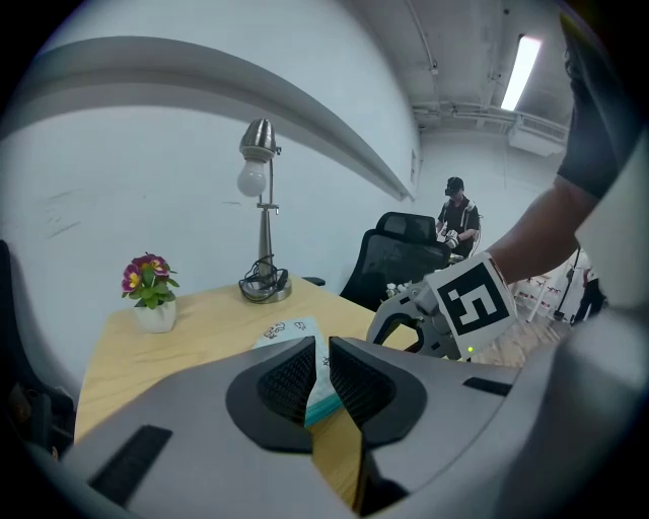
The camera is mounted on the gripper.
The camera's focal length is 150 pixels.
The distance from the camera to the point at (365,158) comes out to 1181 mm.
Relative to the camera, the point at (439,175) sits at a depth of 2405 mm.
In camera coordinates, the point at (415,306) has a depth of 172 mm.
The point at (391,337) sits 284 mm from the camera.
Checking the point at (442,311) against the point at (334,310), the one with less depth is the point at (442,311).
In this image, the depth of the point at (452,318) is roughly 114 mm.
